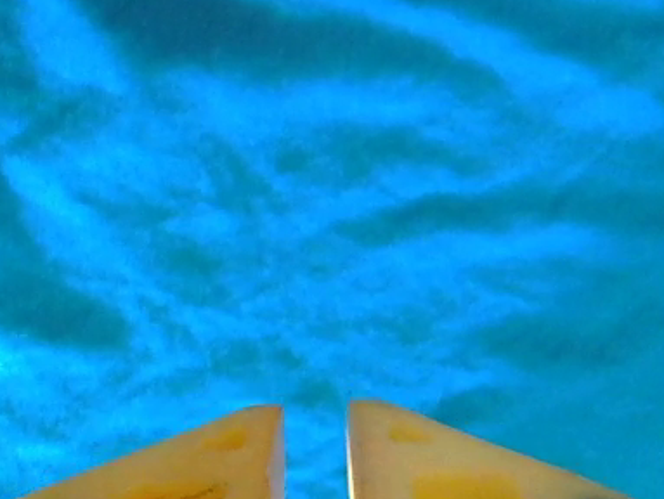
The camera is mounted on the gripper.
> how far away is the spot at (619,16) from the camera in this shot
Measure in mm. No need to be exact.
172
> So how far away from us is the spot at (155,2) in this picture, in mm? No need to be exact.
137
> What's the z-distance of the spot at (491,78) from the camera, in mm? No need to be exact.
165
> how far away is the spot at (87,104) from the camera in this shot
Measure in mm. No need to be exact.
138
> Give the depth of the spot at (605,298) relative to the camera. Measure in mm. No need to be exact.
193
> Quick one: depth of the spot at (163,219), in mm? No need to be exact.
150
> Distance from camera to the spot at (37,236): does it exceed 99 millimeters? (yes/no)
yes
> Calculate the distance from the spot at (491,78) to the spot at (155,2). Measure in mm. No need to be exact.
82
